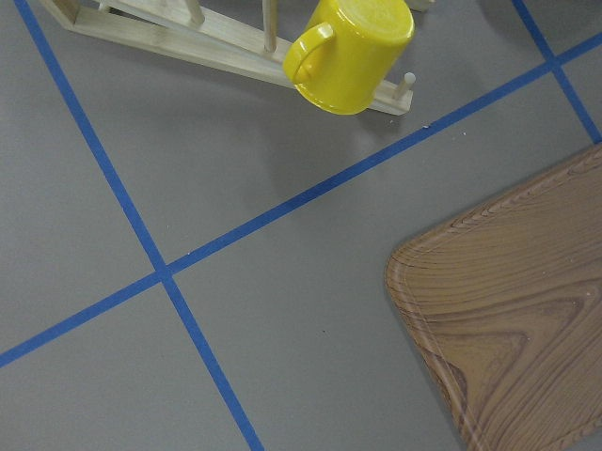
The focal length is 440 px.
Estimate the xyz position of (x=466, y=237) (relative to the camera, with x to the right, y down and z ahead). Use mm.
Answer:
(142, 9, 376)

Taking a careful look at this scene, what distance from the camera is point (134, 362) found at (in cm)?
36.9

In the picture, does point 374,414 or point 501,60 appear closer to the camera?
point 374,414

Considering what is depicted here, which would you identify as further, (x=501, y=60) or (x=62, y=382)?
(x=501, y=60)

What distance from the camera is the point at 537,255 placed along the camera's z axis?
0.38 metres

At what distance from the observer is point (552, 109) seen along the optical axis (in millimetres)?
400

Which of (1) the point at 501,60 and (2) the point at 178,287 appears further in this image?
(1) the point at 501,60

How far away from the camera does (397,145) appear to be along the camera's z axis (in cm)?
39.2

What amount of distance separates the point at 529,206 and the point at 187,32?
31.5 centimetres

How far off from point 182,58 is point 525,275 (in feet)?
1.16

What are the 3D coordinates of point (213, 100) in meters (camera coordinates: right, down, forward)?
(-0.077, -0.113, 0.386)

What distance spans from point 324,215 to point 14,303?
0.27 meters

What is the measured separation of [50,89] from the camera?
38.0 cm

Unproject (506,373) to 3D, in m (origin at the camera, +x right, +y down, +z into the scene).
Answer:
(0.175, 0.125, 0.371)

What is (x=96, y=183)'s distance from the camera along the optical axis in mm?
377

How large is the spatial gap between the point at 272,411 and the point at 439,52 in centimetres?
35.2

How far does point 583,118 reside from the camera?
0.40 metres

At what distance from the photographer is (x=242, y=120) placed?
0.39 m

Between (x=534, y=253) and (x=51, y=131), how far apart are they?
432 millimetres

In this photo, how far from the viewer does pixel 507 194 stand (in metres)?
0.38

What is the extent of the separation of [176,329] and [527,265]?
30.6 centimetres
